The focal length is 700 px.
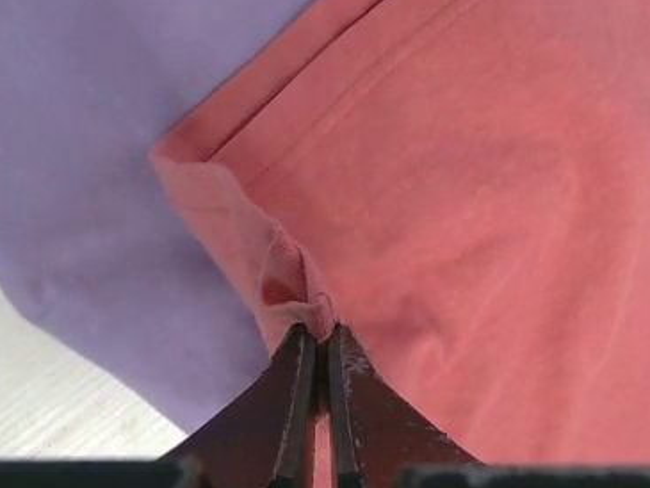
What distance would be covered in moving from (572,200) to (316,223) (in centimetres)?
11.3

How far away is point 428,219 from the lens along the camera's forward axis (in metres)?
0.257

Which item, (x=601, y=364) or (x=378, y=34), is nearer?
(x=378, y=34)

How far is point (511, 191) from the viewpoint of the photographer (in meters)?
0.272

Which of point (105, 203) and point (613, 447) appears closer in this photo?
point (105, 203)

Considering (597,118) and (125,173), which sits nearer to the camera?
(125,173)

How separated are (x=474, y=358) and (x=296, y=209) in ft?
0.331

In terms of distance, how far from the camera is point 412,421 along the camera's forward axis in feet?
0.306

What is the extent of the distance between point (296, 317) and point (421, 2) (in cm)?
14.5

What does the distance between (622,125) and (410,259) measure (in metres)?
0.110

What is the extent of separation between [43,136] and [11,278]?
0.049 m

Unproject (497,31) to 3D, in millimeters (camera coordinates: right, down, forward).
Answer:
(62, -77, 257)

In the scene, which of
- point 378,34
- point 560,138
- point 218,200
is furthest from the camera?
point 560,138

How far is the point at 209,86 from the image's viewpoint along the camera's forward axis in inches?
9.12

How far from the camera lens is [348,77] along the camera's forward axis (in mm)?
237

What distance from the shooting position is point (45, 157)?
0.223 metres

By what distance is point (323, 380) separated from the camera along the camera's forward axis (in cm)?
12.2

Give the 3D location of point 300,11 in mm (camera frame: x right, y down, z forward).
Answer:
(-9, -77, 236)

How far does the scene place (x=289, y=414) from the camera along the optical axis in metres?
0.095

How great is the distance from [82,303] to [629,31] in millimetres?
233

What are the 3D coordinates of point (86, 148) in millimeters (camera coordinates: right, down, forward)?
(-76, -30, 225)

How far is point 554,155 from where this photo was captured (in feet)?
0.914

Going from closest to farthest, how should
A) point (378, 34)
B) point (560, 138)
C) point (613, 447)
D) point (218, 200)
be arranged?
point (218, 200)
point (378, 34)
point (560, 138)
point (613, 447)
